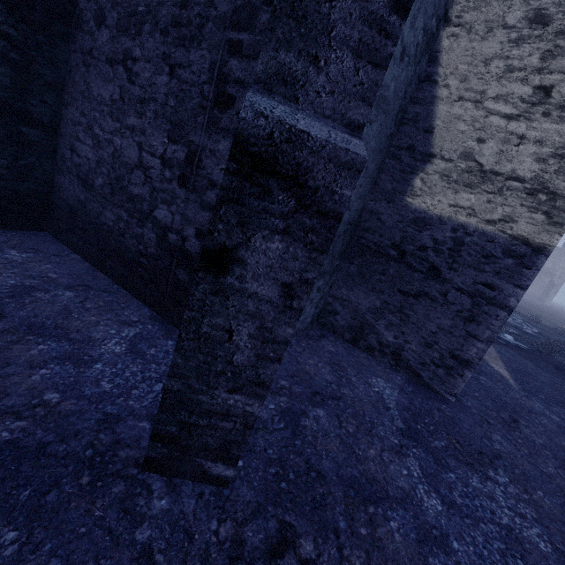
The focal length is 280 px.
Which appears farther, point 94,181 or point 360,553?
point 94,181

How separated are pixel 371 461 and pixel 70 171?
18.6 feet

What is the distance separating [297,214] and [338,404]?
2.70 meters

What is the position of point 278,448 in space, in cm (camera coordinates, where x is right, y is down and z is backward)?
(-3, 145, -246)

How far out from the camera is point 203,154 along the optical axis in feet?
10.3

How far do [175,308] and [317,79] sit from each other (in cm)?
299

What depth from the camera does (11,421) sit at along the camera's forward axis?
1.90 m

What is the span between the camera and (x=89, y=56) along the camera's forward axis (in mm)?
3926

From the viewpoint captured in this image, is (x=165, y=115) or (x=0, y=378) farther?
(x=165, y=115)

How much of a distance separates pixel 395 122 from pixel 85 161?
4.58 m

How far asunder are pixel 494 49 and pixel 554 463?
5.58 m

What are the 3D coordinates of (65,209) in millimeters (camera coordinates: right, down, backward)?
(-3512, -1180, -4578)

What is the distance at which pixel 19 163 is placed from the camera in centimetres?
426

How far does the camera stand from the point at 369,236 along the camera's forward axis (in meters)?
4.72

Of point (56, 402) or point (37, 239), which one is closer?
point (56, 402)

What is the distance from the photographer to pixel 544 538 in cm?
258

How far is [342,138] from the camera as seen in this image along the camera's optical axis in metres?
1.35

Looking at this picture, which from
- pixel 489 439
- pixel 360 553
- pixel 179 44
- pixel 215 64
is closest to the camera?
pixel 360 553

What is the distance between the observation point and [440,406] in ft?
13.6

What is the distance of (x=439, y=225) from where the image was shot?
166 inches

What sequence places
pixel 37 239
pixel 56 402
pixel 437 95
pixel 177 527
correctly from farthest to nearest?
pixel 37 239, pixel 437 95, pixel 56 402, pixel 177 527

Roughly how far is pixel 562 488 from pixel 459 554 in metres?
2.35

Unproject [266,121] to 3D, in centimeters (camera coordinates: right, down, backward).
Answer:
(-7, -70, -122)
